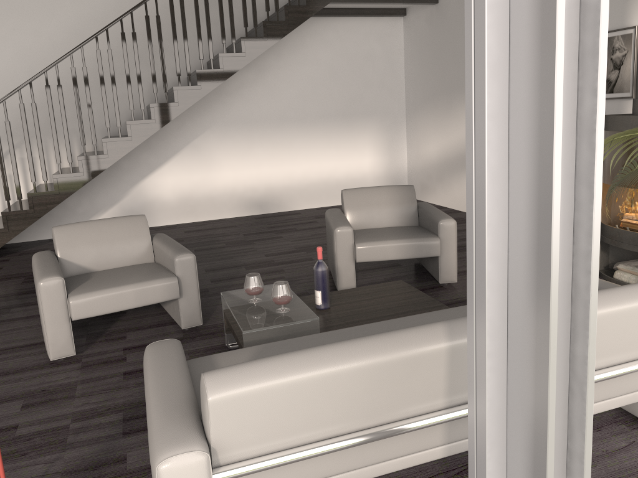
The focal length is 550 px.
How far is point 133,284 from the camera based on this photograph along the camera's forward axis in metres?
3.40

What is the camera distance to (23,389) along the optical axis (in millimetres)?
3007

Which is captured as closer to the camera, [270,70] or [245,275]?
[245,275]

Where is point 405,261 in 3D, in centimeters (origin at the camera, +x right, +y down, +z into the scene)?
(79, 40, 506)

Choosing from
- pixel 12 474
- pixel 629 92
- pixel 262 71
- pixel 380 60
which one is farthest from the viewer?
pixel 380 60

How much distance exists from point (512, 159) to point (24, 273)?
17.8 ft

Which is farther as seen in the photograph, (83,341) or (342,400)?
(83,341)

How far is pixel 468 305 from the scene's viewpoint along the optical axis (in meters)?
1.25

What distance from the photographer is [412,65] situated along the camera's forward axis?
8.00 meters

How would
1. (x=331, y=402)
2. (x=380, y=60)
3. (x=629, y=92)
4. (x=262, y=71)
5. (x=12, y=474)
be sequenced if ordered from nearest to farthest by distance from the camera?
1. (x=331, y=402)
2. (x=12, y=474)
3. (x=629, y=92)
4. (x=262, y=71)
5. (x=380, y=60)

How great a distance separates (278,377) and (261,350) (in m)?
0.84

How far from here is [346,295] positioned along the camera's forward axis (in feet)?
11.4

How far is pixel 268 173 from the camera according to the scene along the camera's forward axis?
7821mm

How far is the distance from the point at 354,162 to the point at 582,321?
716 centimetres

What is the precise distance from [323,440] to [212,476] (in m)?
0.33

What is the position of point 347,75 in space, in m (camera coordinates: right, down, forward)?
(0.41, -2.05, 7.97)

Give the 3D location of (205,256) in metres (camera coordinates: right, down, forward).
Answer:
(-1.16, 0.40, 5.68)

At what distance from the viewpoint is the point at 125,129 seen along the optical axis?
23.3 ft

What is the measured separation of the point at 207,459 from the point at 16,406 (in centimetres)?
187

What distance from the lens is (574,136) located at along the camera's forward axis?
109 cm

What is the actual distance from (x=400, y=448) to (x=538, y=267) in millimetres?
982

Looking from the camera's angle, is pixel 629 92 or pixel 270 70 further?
pixel 270 70

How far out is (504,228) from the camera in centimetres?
117
